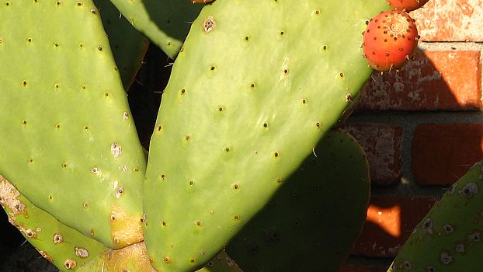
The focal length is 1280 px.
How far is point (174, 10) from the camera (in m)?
1.150
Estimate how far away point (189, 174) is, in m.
0.987
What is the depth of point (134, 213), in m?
1.038
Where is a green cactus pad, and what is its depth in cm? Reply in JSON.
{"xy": [256, 87], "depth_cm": 97.5}
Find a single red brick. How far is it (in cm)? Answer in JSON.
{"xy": [390, 224], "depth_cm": 148.1}
